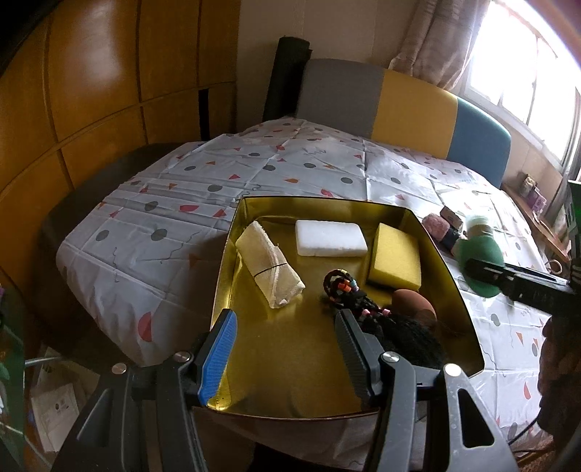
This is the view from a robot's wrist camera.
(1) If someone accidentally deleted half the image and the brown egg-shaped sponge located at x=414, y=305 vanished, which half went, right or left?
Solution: Right.
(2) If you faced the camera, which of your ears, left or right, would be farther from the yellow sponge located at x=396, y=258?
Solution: Right.
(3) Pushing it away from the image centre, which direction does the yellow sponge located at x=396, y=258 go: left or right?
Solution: Right.
